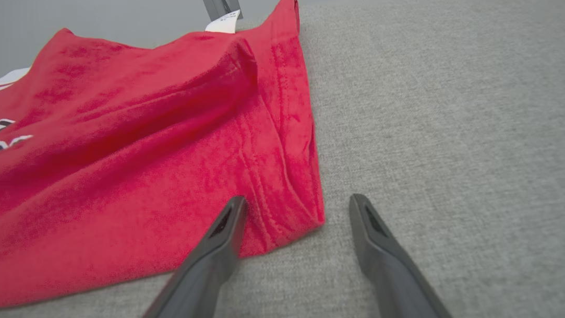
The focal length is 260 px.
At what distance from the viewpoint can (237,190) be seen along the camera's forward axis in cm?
10.9

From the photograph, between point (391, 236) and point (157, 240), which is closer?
point (391, 236)

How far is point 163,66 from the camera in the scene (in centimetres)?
20.5

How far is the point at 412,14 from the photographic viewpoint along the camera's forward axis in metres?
0.21

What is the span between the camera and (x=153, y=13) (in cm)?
53.3

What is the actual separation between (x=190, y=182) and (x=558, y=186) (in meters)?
0.15

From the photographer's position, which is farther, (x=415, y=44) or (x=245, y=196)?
(x=415, y=44)

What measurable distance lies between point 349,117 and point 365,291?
83 millimetres

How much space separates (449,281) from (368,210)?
3.3cm

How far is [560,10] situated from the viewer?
7.17 inches

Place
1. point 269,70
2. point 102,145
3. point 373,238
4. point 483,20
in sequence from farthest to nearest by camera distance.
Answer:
point 483,20 → point 269,70 → point 102,145 → point 373,238

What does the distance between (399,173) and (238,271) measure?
0.07m

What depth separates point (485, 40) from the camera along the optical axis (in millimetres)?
162

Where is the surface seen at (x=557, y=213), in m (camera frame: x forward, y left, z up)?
(0.083, -0.099, -0.019)

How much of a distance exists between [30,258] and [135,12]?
1.865ft

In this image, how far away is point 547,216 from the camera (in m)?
0.08

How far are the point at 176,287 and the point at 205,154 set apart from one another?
71mm

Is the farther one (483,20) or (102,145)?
(483,20)

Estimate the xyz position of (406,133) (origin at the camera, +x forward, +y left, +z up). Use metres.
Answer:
(0.118, -0.057, 0.012)

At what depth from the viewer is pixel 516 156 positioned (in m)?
0.10

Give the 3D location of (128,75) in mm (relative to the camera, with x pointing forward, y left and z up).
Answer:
(197, 113, 61)

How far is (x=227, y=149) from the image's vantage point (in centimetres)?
12.4

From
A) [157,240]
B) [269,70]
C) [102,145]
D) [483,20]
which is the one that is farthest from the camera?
[483,20]
